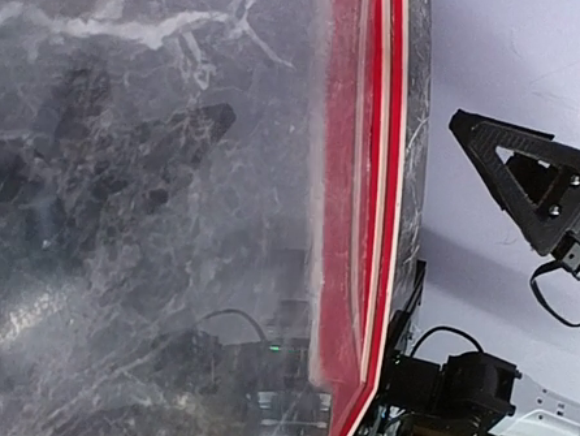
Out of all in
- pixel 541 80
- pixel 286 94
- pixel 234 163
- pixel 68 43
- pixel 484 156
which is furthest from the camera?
pixel 541 80

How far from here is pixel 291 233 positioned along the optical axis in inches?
8.49

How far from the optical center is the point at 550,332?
59.0 centimetres

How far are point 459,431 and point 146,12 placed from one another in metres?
0.478

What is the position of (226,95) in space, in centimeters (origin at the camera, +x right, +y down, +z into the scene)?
(-2.1, -4.3, 15.1)

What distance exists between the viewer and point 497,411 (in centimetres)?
39.7

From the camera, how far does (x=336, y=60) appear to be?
23.1cm

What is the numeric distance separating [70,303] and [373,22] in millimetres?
260

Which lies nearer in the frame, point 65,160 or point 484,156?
point 65,160

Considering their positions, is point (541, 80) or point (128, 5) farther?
point (541, 80)

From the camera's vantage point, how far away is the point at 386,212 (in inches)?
12.93

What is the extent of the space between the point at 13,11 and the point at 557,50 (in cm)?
56.8

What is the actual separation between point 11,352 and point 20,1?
0.080 metres

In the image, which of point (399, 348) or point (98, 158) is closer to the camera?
point (98, 158)

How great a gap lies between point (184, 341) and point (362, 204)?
18.6cm

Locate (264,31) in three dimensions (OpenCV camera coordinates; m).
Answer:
(-0.009, -0.073, 0.165)

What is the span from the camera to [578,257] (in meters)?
0.234

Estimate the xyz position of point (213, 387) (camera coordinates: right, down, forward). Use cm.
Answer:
(-3.1, 7.0, 17.4)

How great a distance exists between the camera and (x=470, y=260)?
613 mm

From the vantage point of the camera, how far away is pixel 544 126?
19.59 inches

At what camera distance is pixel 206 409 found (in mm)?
172

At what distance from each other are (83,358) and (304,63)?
0.157m

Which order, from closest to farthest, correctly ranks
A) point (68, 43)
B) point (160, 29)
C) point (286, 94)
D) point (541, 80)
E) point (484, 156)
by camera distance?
point (68, 43)
point (160, 29)
point (286, 94)
point (484, 156)
point (541, 80)
